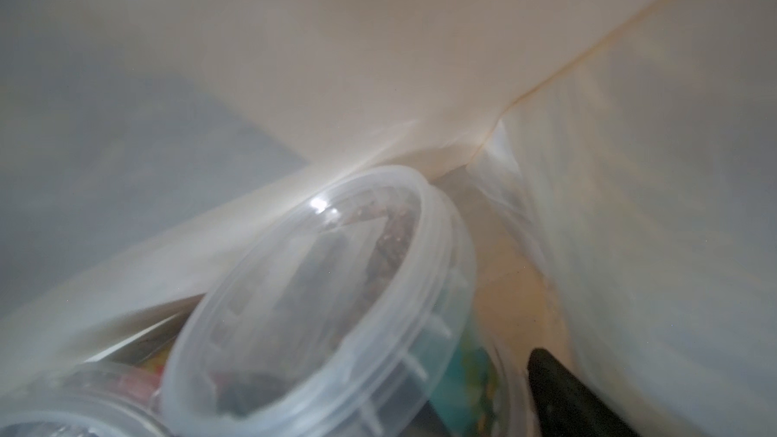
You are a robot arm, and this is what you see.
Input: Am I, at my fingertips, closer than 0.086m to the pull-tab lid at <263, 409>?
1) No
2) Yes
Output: 2
